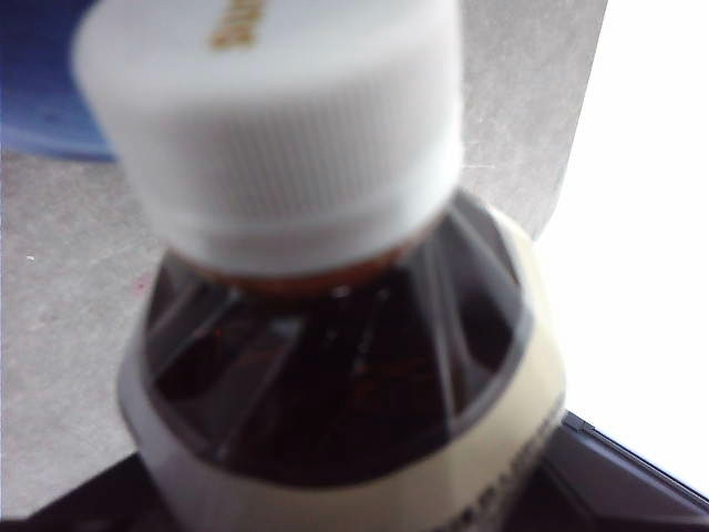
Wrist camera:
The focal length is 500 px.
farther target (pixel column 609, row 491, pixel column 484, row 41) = pixel column 484, row 41
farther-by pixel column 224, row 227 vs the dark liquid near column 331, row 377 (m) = 0.028
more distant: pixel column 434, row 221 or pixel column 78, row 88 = pixel column 78, row 88
